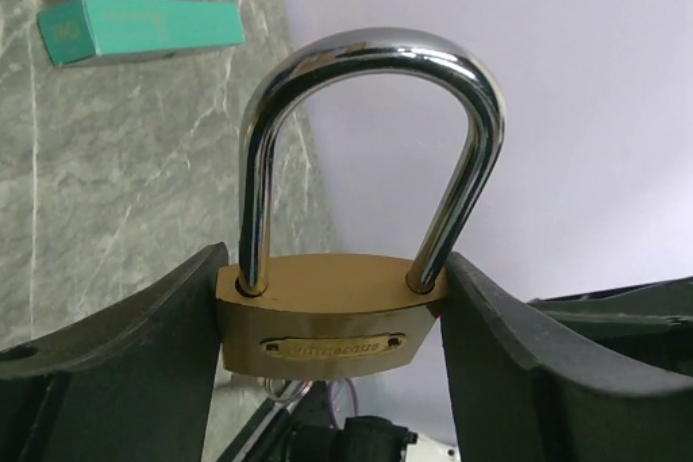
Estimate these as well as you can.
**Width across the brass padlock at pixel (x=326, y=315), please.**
4.4 cm.

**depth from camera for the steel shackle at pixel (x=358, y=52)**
7.6 cm.

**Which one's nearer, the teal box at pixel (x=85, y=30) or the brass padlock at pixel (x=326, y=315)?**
The brass padlock.

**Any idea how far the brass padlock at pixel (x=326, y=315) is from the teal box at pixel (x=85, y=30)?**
33.9 cm.

